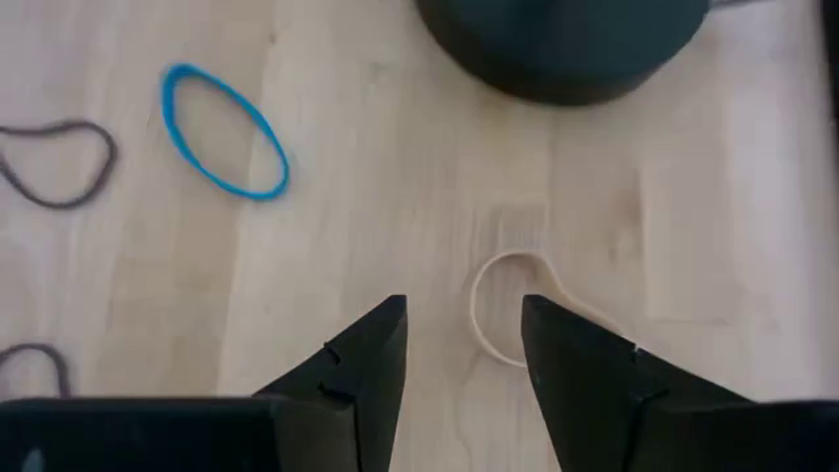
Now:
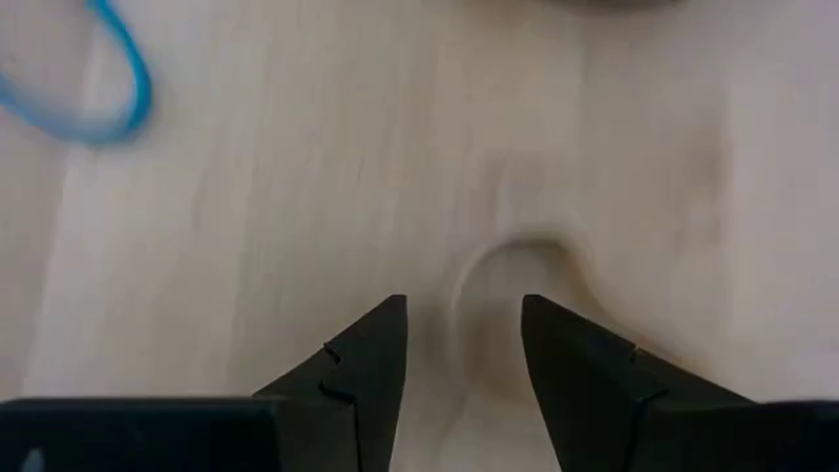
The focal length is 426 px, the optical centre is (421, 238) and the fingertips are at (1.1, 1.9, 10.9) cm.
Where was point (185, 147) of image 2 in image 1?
[309, 205]
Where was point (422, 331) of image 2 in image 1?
[452, 317]
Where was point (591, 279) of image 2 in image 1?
[561, 283]
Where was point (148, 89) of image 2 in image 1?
[287, 171]
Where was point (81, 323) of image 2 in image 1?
[249, 319]
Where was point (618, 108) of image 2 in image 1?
[573, 172]
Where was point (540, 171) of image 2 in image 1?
[523, 212]
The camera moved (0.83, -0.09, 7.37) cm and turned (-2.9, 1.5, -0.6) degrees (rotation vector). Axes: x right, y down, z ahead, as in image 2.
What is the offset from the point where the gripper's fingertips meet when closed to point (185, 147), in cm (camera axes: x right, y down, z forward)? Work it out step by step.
Same point in image 1: (309, 205)
Lens distortion: small
Corrected for the turn = (309, 205) rotated by (2.9, -1.5, 0.6) degrees = (297, 182)
Disparity in x = 297 - 185 = 112 px
Pixels from centre = 297 - 421 = -124 px
Depth = (focal length · move right - pixels from centre · move ahead) / disparity = (426 · 0.83 - (-124) · 7.37) / 112 = (353.58 - (-913.88)) / 112 = 1267.46 / 112 = 11.3 cm
Right of the camera = (x - centre x) · depth / focal length = (185 - 421) · 11.3 / 426 = -6.3 cm
Down from the camera = (y - centre y) · depth / focal length = (147 - 238) · 11.3 / 426 = -2.4 cm
Offset = (right, down, depth) - fingertips = (-6.3, -2.4, 11.3) - (1.1, 1.9, 10.9) = (-7.4, -4.3, 0.4) cm
Between the fingers? no
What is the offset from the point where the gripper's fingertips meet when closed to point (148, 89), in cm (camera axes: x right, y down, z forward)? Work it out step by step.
Same point in image 1: (287, 171)
Lens distortion: small
Corrected for the turn = (287, 171) rotated by (2.9, -1.5, 0.6) degrees = (274, 147)
Disparity in x = 274 - 148 = 126 px
Pixels from centre = 274 - 421 = -147 px
Depth = (focal length · move right - pixels from centre · move ahead) / disparity = (426 · 0.83 - (-147) · 7.37) / 126 = (353.58 - (-1083.39)) / 126 = 1436.97 / 126 = 11.4 cm
Right of the camera = (x - centre x) · depth / focal length = (148 - 421) · 11.4 / 426 = -7.3 cm
Down from the camera = (y - centre y) · depth / focal length = (89 - 238) · 11.4 / 426 = -4.0 cm
Offset = (right, down, depth) - fingertips = (-7.3, -4.0, 11.4) - (1.1, 1.9, 10.9) = (-8.4, -5.9, 0.5) cm
Between the fingers? no
